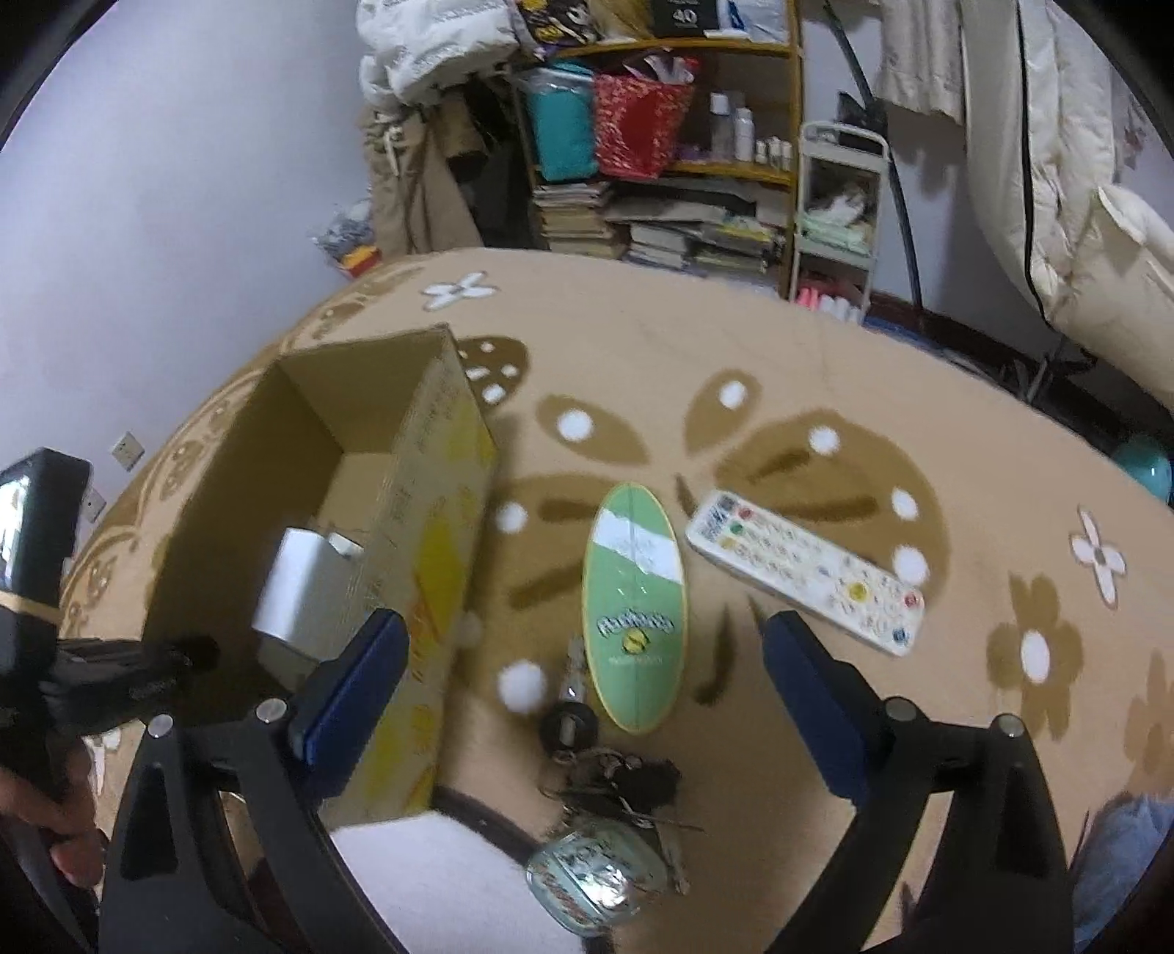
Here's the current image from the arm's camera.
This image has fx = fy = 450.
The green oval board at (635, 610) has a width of 5.7 centimetres.
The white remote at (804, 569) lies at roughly 22.1 centimetres from the camera.
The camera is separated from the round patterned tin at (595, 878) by 13.9 centimetres.
